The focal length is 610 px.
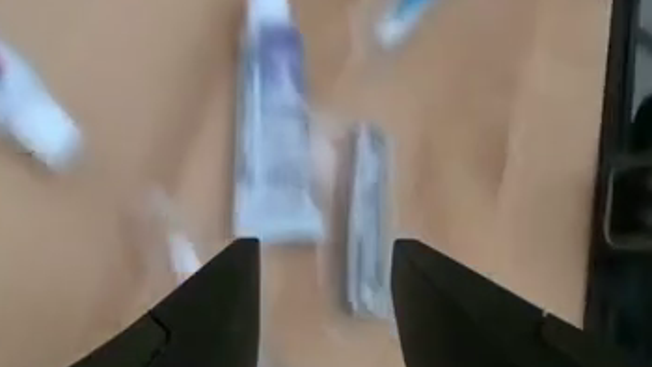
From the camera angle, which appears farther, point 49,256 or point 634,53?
point 634,53

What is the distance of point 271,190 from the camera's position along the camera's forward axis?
219mm

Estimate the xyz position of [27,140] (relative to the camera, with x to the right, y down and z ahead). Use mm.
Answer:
(-93, -13, 180)

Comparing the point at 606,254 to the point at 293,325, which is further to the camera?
the point at 606,254

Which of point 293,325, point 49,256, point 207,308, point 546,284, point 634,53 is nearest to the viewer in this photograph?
point 207,308

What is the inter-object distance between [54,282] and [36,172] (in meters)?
0.037

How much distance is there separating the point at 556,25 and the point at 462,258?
148 millimetres

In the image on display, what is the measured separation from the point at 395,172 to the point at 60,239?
0.137m

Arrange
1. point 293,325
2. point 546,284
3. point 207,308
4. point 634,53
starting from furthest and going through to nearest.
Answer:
point 634,53, point 546,284, point 293,325, point 207,308

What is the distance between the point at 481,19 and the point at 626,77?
0.333 feet

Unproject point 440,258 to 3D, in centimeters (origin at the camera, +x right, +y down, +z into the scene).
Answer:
(1.8, 1.2, 9.8)

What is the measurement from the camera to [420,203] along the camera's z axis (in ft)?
0.862

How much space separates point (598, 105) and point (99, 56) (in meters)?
0.257

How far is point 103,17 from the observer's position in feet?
0.707

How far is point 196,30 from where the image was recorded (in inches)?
9.14

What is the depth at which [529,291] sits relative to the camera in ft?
0.919

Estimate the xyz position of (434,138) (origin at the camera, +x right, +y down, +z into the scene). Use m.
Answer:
(0.048, -0.020, 0.275)

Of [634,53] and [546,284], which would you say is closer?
[546,284]

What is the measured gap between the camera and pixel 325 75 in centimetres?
25.5

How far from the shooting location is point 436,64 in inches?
11.24

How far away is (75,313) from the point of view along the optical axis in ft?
0.622

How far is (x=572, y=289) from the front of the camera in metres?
0.293

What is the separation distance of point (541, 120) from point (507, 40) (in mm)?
44
